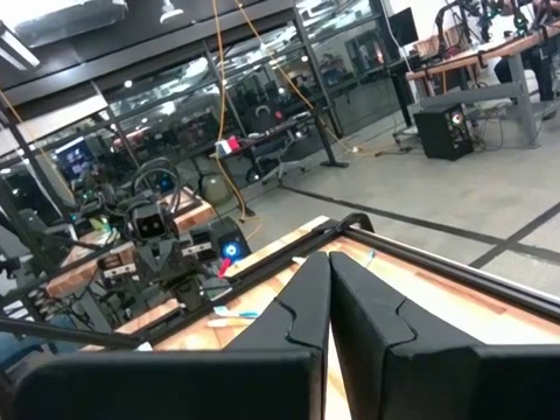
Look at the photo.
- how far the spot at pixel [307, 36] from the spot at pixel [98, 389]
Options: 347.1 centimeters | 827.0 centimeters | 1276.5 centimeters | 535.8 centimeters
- 535.8 centimeters
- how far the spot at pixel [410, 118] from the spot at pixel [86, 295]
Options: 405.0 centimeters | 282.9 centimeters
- 405.0 centimeters
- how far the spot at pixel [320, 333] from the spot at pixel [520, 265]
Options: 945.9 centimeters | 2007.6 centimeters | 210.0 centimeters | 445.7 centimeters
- 210.0 centimeters
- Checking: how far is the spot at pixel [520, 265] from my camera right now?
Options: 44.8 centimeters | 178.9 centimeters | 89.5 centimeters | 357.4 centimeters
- 178.9 centimeters
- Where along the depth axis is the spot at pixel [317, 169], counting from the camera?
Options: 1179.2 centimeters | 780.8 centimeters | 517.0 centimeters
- 517.0 centimeters
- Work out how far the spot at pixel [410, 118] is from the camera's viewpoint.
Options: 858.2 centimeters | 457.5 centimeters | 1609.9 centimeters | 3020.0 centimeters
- 457.5 centimeters
